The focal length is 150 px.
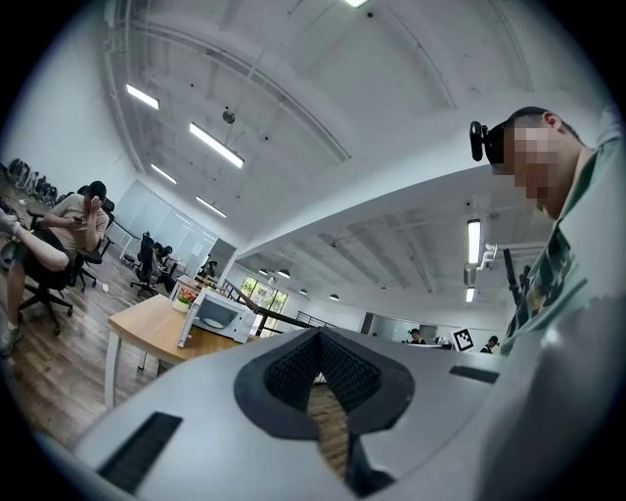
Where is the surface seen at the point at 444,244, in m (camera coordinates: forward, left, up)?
(2.765, -2.981, 0.214)

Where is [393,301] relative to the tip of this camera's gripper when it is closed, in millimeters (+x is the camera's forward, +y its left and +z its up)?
(5710, -3411, -2053)

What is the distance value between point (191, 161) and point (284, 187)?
3.625 meters

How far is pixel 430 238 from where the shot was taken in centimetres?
284.3

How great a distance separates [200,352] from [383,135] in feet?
9.003

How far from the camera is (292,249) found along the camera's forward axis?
644.5cm

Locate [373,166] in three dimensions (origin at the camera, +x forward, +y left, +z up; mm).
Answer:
(1406, -629, 936)

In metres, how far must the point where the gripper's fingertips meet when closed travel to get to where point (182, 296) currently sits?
1.307

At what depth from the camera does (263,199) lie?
4290 millimetres

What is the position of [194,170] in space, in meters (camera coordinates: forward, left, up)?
(3.958, 4.242, 2.915)

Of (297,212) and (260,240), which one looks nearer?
(297,212)

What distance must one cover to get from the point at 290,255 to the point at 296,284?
1617 mm

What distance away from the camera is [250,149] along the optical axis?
2.720m

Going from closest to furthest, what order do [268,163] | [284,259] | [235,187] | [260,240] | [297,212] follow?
[297,212], [268,163], [260,240], [235,187], [284,259]

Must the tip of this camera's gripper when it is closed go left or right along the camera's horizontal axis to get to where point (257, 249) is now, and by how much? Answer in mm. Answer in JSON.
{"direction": "left", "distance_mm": 1529}

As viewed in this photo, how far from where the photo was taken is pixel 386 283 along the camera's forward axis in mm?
6157

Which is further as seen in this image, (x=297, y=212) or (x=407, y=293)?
(x=407, y=293)

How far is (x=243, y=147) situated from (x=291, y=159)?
4.073ft

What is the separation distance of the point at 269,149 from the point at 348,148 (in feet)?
5.594

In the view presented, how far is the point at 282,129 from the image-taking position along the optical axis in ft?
7.045

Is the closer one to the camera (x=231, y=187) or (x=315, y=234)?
(x=315, y=234)

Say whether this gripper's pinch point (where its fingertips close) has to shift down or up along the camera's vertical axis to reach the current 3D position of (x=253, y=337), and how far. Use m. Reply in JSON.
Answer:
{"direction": "down", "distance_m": 0.773}

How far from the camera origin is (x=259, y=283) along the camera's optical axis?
6784 millimetres

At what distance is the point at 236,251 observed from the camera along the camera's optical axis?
572.1 centimetres

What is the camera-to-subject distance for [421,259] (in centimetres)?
357.5

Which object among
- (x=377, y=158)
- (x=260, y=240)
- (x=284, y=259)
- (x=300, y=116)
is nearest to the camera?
(x=377, y=158)

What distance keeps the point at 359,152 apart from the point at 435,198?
1.545 m
